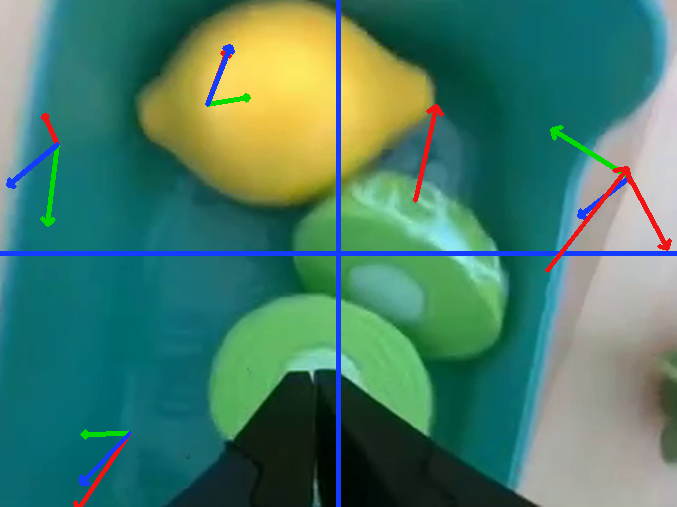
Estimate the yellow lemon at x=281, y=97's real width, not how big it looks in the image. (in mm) The true width of the yellow lemon at x=281, y=97 is 45 millimetres.
